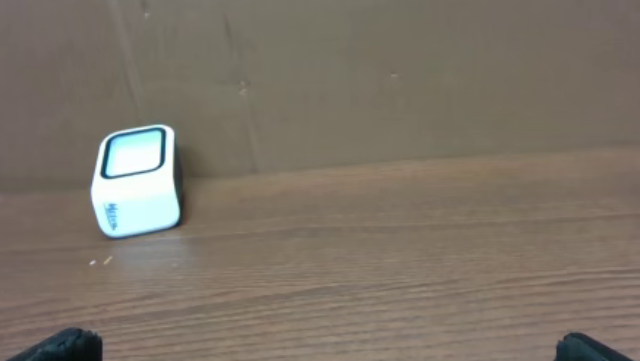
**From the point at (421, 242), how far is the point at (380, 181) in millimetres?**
About 145 mm.

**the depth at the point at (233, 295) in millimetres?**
About 413 mm.

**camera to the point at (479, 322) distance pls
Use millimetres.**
About 347 mm.

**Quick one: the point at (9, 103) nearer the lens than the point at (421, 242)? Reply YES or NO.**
NO.

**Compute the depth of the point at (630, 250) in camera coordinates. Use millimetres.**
About 398 mm.

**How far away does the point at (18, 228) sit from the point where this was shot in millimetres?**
About 595 mm.

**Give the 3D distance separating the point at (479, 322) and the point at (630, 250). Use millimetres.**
About 163 mm.

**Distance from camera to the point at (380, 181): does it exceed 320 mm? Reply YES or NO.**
YES.

